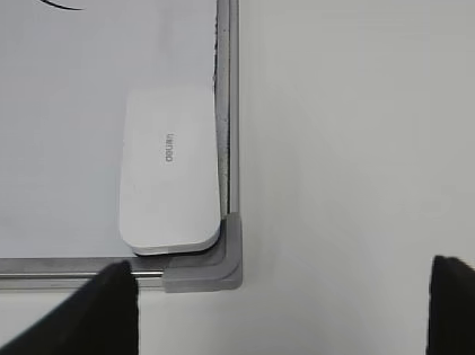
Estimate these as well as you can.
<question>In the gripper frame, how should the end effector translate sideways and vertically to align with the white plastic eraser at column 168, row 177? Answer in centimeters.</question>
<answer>6.9 centimeters left, then 7.1 centimeters down</answer>
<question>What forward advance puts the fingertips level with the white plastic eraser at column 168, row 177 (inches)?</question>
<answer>9.0 inches</answer>
